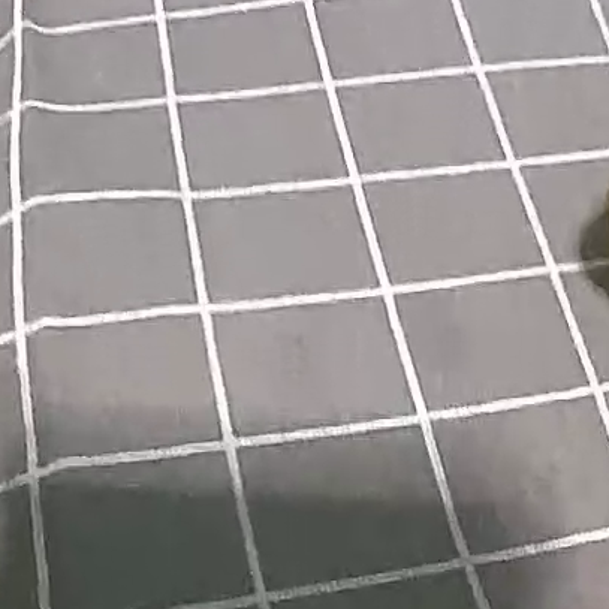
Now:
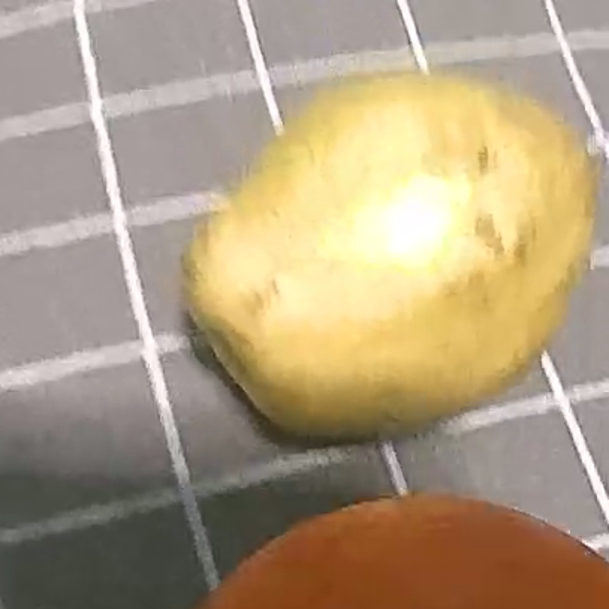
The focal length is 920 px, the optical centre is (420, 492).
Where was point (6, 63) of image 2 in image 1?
[386, 17]
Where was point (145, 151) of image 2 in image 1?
[525, 105]
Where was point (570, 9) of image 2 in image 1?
out of view
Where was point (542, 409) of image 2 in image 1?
out of view
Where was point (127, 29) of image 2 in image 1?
out of view
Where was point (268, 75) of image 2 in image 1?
out of view
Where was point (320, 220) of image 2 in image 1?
out of view
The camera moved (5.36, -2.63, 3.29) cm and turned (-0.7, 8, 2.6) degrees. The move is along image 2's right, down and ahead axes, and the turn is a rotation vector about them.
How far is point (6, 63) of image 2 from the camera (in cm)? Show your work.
Same point in image 1: (386, 17)
Lens distortion: too large to triangulate
Depth: about 18.6 cm
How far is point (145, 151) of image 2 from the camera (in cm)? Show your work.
Same point in image 1: (525, 105)
Lens distortion: too large to triangulate
Depth: about 19.1 cm
